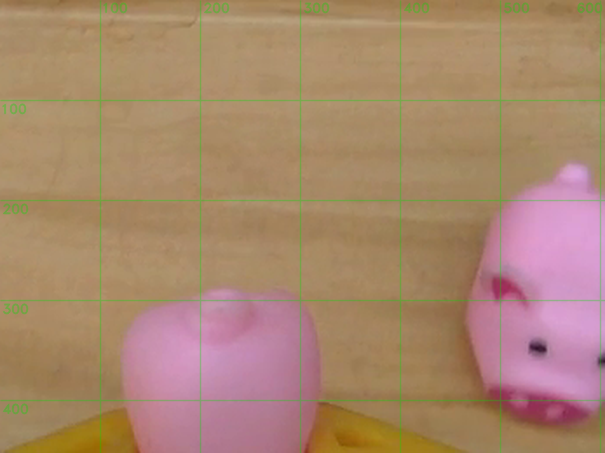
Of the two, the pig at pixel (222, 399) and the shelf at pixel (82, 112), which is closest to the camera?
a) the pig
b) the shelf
a) the pig
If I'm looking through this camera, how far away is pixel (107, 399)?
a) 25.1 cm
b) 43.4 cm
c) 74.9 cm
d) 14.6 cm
d) 14.6 cm
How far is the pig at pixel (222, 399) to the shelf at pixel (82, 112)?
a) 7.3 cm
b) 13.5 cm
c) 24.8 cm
b) 13.5 cm
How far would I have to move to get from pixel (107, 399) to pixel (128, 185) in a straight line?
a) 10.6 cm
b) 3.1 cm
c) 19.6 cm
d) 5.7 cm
d) 5.7 cm
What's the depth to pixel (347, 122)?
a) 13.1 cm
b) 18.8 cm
b) 18.8 cm
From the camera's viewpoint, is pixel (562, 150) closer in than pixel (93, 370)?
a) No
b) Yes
a) No
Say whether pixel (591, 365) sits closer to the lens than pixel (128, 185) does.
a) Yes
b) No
a) Yes
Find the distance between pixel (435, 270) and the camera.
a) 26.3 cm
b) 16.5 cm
b) 16.5 cm
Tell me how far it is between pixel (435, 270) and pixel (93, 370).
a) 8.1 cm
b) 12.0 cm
a) 8.1 cm
